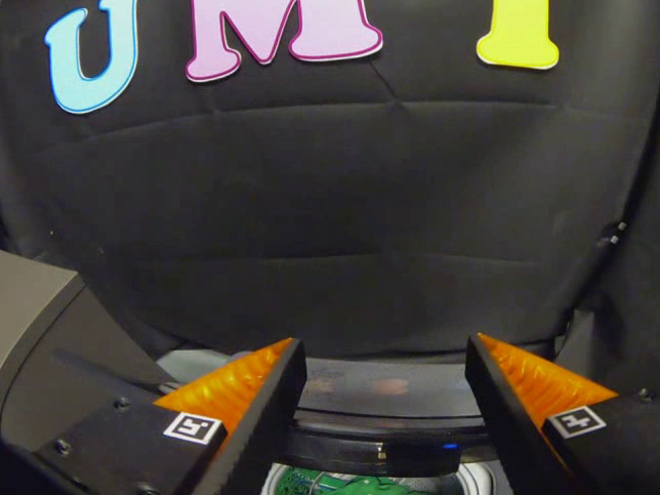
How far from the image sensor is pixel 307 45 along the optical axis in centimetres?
45.1

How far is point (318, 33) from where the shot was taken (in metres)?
0.435

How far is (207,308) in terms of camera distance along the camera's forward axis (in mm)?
929

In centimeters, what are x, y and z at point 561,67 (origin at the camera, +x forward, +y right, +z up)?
(39.3, 38.7, 35.2)

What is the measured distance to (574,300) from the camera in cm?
74.7

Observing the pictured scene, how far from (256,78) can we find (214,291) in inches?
24.36

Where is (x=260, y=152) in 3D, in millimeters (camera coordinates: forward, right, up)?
(594, -133, 198)

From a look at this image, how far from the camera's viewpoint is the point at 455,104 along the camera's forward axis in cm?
48.1

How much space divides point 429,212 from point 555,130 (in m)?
0.308

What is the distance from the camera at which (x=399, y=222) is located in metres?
0.651

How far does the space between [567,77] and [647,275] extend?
20.62 inches

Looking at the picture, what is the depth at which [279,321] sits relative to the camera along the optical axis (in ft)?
2.985

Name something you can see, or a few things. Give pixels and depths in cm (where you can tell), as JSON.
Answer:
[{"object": "washing machine", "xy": [378, 436]}, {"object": "booth", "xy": [378, 189], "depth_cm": 60.9}]

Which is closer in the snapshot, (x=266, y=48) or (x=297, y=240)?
(x=266, y=48)

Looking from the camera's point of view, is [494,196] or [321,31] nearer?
[321,31]

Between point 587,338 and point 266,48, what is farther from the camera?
point 587,338

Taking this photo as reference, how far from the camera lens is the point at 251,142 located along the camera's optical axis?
0.584m

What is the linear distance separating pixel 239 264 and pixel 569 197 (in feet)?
2.492
